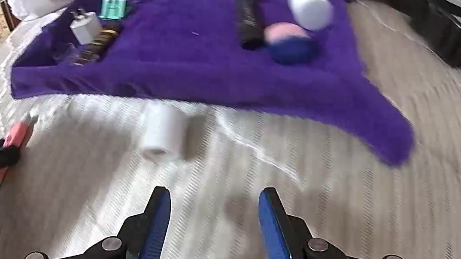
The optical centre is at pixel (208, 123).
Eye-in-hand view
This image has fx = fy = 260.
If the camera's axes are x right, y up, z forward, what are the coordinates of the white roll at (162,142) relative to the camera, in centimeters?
(-3.1, -0.9, 15.7)

